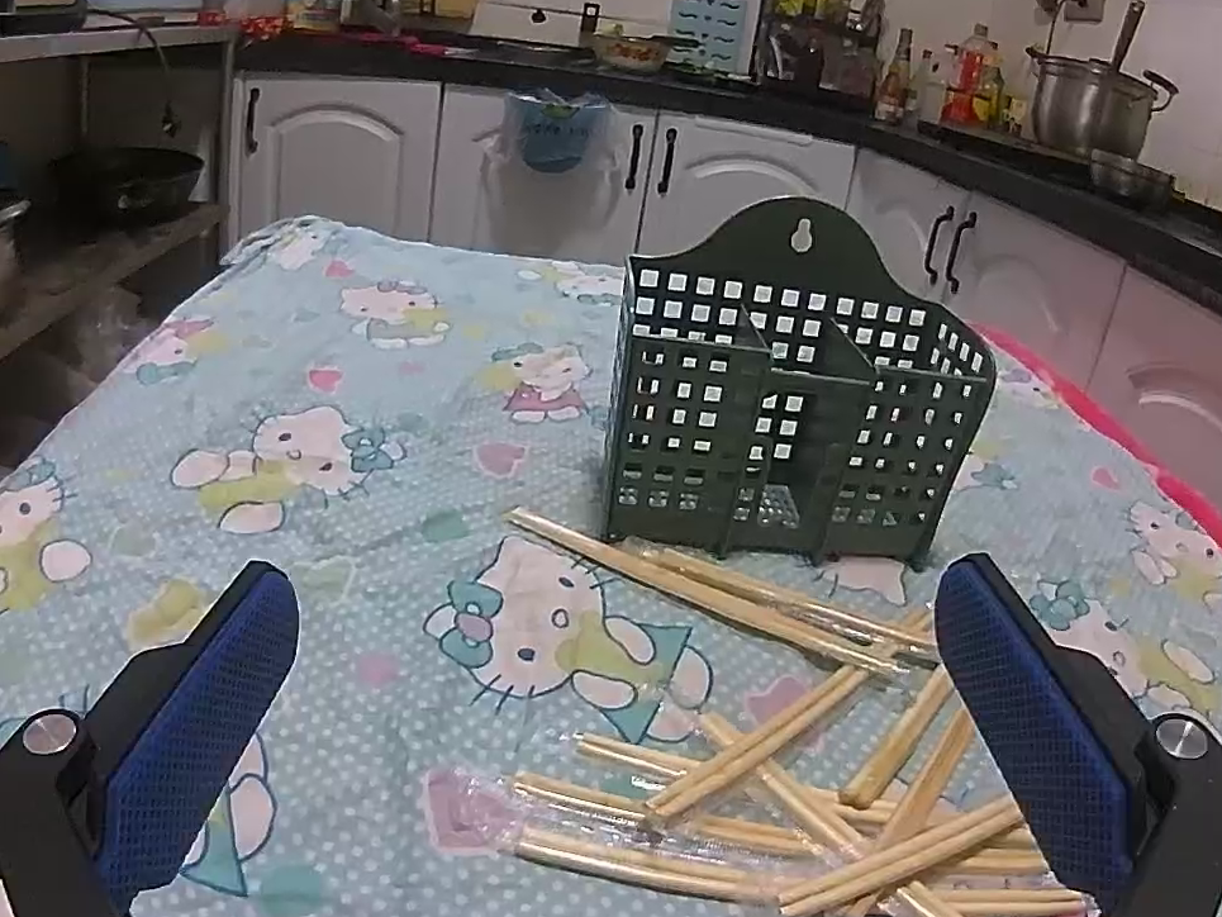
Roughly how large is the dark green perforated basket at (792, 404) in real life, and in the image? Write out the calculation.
True size ≈ 17.5 cm
Edge pixels: (788, 551), (821, 203)
Apparent size = √((821 - 788)² + (551 - 203)²) = 350 px
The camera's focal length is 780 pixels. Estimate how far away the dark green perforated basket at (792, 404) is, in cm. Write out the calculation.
Distance from the camera = focal length × true size / apparent size = 780 × 17.5 / 350 = 39.0 cm
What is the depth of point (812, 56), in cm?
180.5
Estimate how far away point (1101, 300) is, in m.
0.757
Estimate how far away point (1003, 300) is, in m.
0.963
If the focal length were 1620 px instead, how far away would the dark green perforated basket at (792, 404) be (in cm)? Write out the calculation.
Distance from the camera = focal length × true size / apparent size = 1620 × 17.5 / 350 = 81.0 cm
